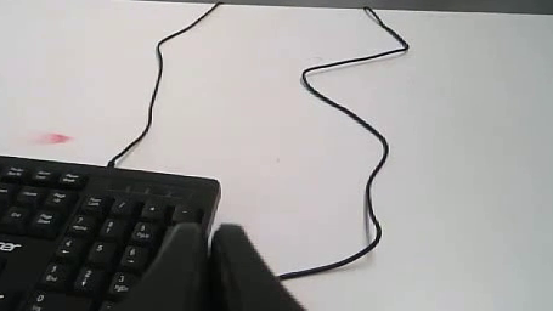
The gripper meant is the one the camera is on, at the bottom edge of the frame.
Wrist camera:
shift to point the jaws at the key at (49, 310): 0.074 m to the left, 0.112 m down
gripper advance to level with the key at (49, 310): 0.145 m
